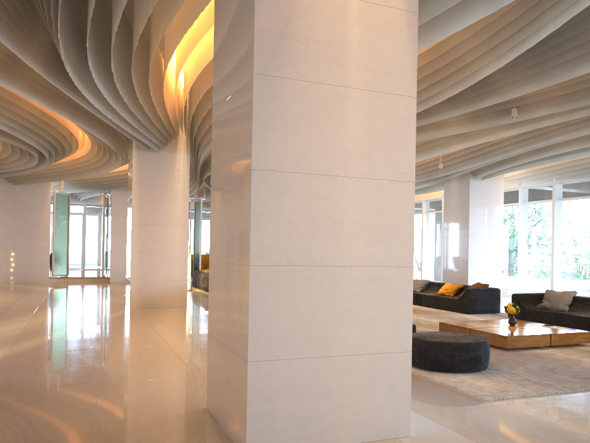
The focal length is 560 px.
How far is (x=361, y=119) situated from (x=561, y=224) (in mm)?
14109

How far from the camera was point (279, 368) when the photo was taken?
369 cm

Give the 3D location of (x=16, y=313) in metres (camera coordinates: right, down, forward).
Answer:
(-5.50, 1.83, 11.31)

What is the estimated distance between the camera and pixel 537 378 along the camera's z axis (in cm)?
589

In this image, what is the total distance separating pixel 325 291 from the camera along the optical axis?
3827 millimetres

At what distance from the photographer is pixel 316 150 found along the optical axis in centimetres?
385

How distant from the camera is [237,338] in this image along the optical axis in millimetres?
3865

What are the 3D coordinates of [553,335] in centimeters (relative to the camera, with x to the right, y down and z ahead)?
(373, 163, 781)

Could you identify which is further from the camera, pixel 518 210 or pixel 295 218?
pixel 518 210

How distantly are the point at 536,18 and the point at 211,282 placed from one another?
4.06 meters

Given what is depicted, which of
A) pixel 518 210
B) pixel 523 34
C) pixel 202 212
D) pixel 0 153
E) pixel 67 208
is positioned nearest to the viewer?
pixel 523 34

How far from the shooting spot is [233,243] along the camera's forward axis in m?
4.07

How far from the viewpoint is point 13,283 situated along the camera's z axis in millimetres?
20348

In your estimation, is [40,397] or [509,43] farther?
[509,43]

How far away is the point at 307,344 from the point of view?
3764mm

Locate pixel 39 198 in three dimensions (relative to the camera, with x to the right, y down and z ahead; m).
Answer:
(-9.34, -0.84, 21.12)

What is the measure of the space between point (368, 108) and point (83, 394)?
11.9 feet

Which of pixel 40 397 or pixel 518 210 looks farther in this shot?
pixel 518 210

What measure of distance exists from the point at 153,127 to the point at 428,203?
45.2ft

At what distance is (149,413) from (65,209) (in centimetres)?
1917

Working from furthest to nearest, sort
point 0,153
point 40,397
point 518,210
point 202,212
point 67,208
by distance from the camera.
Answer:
1. point 202,212
2. point 67,208
3. point 518,210
4. point 0,153
5. point 40,397

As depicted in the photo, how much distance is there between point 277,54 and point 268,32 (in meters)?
0.15

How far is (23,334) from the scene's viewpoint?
8661 millimetres
